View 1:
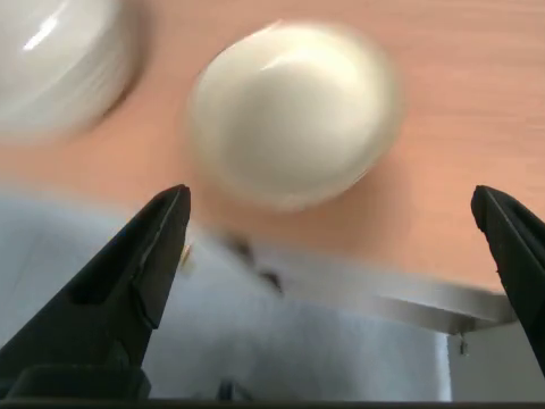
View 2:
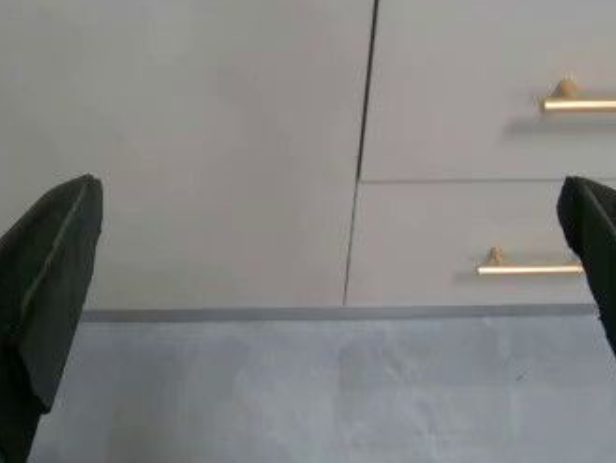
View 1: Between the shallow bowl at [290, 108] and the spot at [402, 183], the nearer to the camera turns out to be the spot at [402, 183].
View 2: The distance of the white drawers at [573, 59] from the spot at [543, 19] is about 5 centimetres.
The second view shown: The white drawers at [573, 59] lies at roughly 52 centimetres from the camera.
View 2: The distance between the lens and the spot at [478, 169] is 62 centimetres.
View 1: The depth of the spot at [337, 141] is 25 centimetres.
